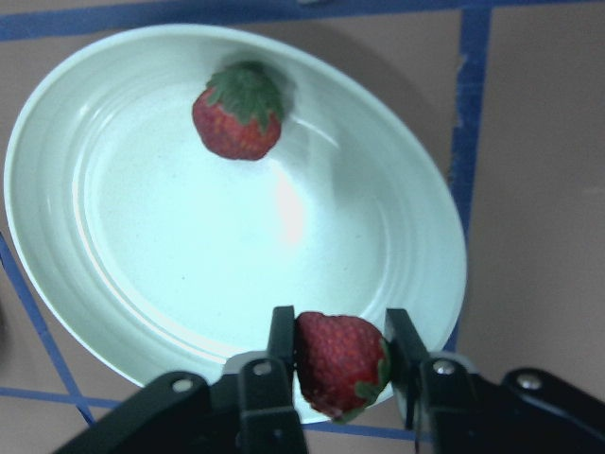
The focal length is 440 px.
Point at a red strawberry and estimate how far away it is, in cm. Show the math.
Location: (341, 352)
Edges: (342, 315), (342, 422)
Span in pixels = 422 - 315 = 107 px
Actual span ~ 3.3 cm
Distance = focal length * actual span / span in pixels = 440 * 3.3 / 107 = 13.6 cm
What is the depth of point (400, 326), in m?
0.137
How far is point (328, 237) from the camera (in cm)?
19.6
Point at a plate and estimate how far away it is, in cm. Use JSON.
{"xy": [163, 248], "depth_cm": 21.5}
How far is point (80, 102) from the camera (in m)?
0.173
